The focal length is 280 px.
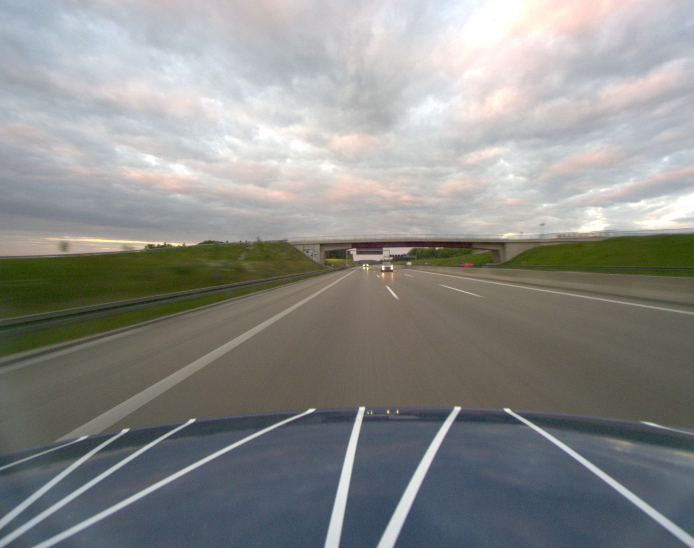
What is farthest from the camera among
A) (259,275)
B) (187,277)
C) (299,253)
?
(299,253)

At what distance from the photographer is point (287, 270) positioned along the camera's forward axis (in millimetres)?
32705

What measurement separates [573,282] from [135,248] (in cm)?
9775

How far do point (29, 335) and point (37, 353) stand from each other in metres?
0.80

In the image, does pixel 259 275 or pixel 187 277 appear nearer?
pixel 187 277

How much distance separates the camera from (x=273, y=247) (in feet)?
210

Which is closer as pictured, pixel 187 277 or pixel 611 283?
pixel 611 283

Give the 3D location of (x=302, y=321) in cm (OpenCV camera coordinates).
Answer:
(-127, 139, 839)

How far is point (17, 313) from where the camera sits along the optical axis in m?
7.82

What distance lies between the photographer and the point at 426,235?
65772 millimetres

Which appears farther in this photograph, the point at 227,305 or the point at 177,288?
the point at 177,288

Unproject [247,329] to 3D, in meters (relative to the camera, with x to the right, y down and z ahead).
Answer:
(-2.60, 1.44, 7.65)

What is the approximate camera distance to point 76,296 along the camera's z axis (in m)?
9.54

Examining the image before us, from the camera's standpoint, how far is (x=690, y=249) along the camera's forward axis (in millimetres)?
28123

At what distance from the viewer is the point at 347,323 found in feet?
25.7

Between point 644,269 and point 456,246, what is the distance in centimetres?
4365

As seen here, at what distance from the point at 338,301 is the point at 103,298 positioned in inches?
325

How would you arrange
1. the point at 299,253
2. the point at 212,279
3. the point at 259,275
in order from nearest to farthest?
the point at 212,279, the point at 259,275, the point at 299,253

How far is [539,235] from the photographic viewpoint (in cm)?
6105

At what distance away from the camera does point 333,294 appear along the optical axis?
50.1ft

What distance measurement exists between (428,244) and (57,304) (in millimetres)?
65244

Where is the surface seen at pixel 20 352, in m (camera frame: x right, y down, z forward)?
(-6.46, 1.54, 6.04)

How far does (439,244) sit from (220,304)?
61.8m
